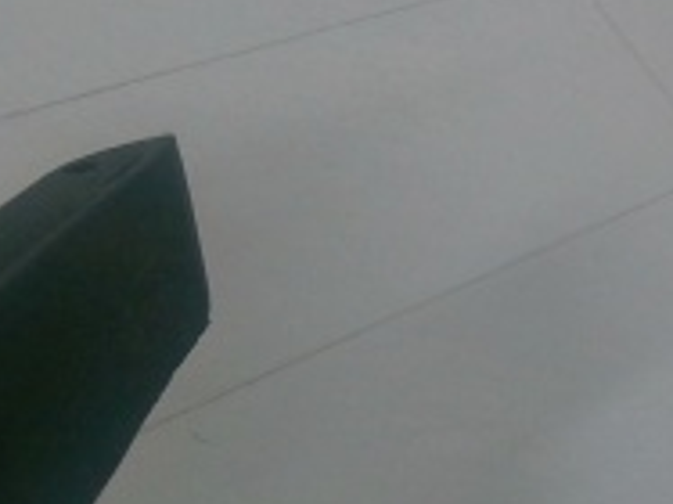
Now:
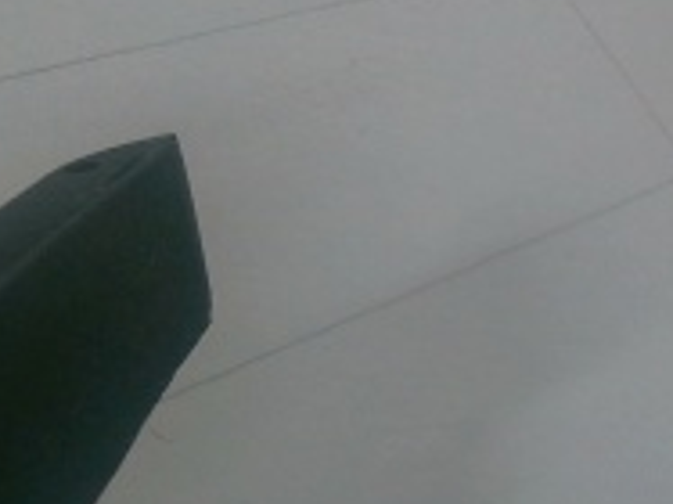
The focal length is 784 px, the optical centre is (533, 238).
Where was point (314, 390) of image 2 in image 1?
[346, 393]
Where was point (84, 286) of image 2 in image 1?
on the gripper
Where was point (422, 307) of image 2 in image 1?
[451, 311]
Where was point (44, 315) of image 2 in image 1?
on the gripper
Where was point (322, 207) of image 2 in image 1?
[352, 215]
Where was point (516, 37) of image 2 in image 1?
[541, 42]
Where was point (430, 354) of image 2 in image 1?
[458, 356]
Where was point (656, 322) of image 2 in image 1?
out of view
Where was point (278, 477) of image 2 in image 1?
[312, 477]
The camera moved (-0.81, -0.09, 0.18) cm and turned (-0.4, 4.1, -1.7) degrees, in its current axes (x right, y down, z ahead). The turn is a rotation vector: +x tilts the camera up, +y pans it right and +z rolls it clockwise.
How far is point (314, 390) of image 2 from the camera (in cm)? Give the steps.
Match in image 1: (346, 393)
Lens distortion: small
Without the rotation = (346, 393) rotated by (0.4, -4.1, 1.7) degrees = (281, 384)
Shift in x = 281 − 314 = -33 px
Pixels from centre = 281 − 533 = -252 px
Depth = (focal length × move right − pixels from centre × move ahead) ÷ shift = (784 × (-0.81) − (-252) × 0.18) ÷ (-33) = (-635.04 − (-45.36)) ÷ (-33) = -589.68 ÷ (-33) = 17.9 cm
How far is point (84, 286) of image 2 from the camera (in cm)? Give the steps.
Match in image 1: it moves with the camera, so can't triangulate
Depth ≈ 6.8 cm
